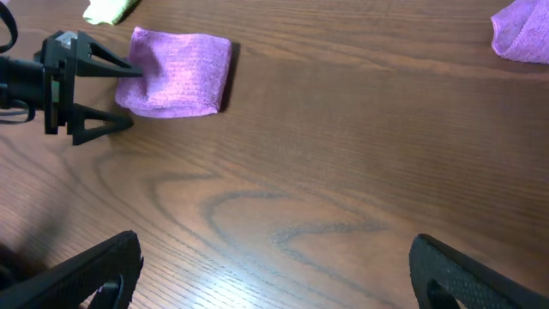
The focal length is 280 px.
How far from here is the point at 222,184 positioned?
335 mm

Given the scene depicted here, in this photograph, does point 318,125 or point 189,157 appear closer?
point 318,125

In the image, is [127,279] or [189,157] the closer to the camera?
[127,279]

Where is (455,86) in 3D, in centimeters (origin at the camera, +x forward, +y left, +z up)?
(29.5, -19.7, 7.2)

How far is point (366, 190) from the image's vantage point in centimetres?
28.4

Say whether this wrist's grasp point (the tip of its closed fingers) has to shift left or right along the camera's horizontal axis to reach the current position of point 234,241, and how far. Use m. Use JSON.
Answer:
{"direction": "left", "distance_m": 0.041}

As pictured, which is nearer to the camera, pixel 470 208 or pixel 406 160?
pixel 470 208

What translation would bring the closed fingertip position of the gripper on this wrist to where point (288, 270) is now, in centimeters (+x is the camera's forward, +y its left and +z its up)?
(18.3, -1.7, -8.3)

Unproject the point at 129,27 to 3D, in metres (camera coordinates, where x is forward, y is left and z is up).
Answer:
(0.510, 0.262, 0.231)

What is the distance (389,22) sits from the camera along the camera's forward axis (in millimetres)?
349

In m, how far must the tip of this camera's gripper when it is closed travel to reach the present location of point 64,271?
0.057

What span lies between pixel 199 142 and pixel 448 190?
0.288m

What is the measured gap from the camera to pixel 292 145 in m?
0.327

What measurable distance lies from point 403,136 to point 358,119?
0.164 ft

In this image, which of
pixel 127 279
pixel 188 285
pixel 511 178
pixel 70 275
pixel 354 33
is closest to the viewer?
pixel 70 275

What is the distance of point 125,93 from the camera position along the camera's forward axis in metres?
0.375

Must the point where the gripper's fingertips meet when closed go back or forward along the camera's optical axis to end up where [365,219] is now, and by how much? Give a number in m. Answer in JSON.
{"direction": "forward", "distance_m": 0.180}

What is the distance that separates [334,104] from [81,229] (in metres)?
0.371

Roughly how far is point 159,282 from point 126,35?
433 millimetres

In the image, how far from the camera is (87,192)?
394 mm

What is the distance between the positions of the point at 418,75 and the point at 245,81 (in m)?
0.213

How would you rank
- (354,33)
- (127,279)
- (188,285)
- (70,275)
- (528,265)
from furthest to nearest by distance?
(354,33) → (188,285) → (528,265) → (127,279) → (70,275)

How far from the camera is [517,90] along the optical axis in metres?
0.276

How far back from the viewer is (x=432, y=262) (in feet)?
0.268

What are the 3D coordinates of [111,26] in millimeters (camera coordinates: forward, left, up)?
(531, 310, 245)

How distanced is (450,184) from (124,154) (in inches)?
16.03

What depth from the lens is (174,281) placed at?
0.308m
